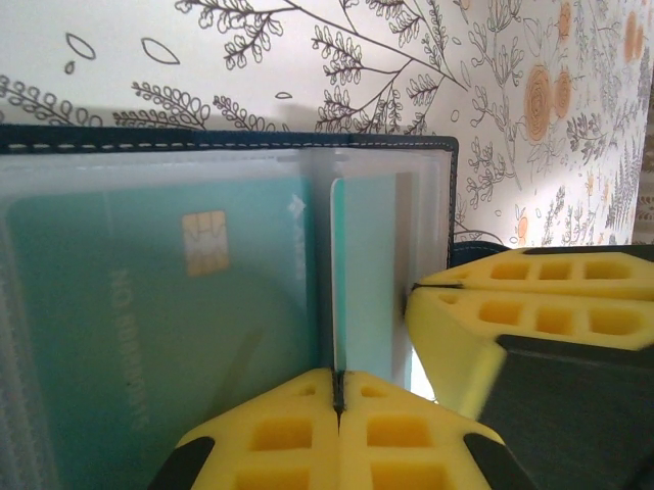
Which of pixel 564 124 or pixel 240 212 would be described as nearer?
pixel 240 212

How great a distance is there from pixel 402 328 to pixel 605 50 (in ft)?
0.963

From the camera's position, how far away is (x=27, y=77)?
0.198ft

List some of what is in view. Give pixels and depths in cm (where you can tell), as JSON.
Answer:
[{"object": "clear sleeve leaf", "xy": [334, 265]}, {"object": "teal chip card", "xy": [154, 307], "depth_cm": 6.7}]

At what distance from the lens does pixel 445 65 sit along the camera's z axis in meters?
0.141

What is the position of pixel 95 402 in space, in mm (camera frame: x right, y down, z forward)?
(-37, 25, 63)

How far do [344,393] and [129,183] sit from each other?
2.13 inches

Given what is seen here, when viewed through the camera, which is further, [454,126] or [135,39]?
[454,126]

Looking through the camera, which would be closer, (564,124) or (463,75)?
(463,75)

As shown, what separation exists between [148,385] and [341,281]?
45 millimetres

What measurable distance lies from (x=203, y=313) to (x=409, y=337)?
82mm

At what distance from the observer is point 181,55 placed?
0.250ft

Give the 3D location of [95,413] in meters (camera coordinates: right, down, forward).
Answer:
(-0.037, 0.027, 0.063)

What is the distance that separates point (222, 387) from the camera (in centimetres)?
7.8

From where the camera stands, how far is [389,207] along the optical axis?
0.111 m

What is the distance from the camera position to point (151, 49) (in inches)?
2.85

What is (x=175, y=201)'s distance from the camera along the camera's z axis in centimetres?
6.8

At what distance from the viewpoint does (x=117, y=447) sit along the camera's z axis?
66 millimetres
